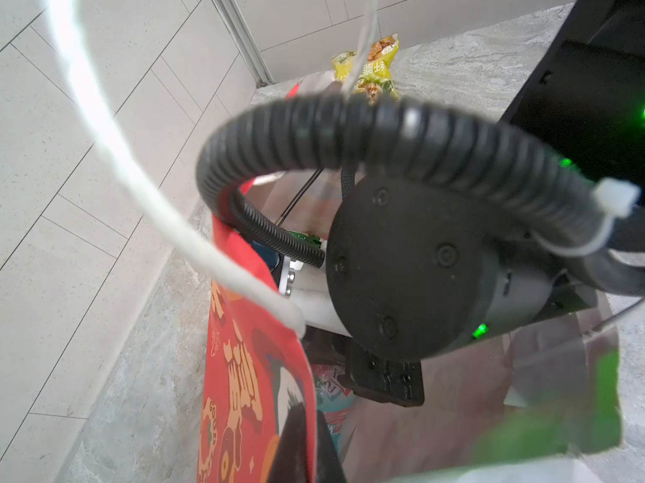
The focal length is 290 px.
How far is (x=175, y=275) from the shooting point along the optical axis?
51.7cm

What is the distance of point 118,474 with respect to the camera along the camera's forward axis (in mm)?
358

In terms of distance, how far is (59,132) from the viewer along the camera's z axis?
0.414 meters

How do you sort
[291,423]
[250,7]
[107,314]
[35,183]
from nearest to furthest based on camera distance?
1. [291,423]
2. [35,183]
3. [107,314]
4. [250,7]

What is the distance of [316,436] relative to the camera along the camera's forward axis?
6.8cm

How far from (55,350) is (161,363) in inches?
6.32

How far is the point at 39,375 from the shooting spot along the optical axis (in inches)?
15.29

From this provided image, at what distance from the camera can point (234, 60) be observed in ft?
2.378

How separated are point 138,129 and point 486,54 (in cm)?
61.5

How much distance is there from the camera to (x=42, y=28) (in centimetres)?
39.6

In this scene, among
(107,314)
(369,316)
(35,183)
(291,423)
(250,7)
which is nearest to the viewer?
(291,423)

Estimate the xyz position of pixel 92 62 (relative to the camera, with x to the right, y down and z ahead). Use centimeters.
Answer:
(-37.3, -27.2, 45.2)

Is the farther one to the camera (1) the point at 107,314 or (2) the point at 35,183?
(1) the point at 107,314

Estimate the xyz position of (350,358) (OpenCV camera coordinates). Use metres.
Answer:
(0.016, 0.068, 0.178)

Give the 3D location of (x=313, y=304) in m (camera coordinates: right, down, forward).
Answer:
(-0.007, 0.037, 0.178)

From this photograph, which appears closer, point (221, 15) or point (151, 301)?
point (151, 301)

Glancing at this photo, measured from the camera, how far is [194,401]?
0.370 m

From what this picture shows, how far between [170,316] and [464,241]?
0.502 meters

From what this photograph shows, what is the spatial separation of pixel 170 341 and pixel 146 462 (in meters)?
0.151

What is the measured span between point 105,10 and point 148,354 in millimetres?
538

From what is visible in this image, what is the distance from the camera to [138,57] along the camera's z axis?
517mm

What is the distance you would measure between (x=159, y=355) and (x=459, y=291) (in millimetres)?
486

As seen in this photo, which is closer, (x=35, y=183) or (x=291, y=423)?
(x=291, y=423)
